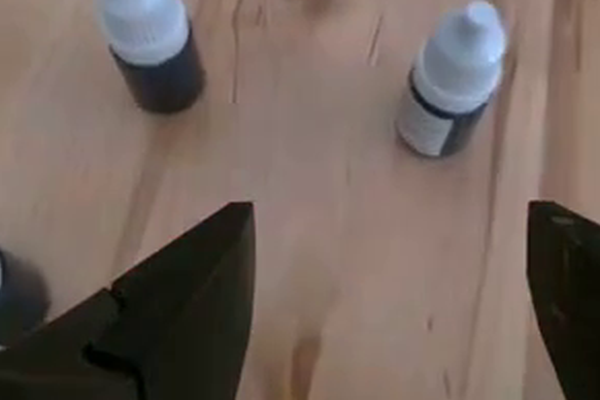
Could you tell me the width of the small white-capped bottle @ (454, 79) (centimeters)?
1.7 cm
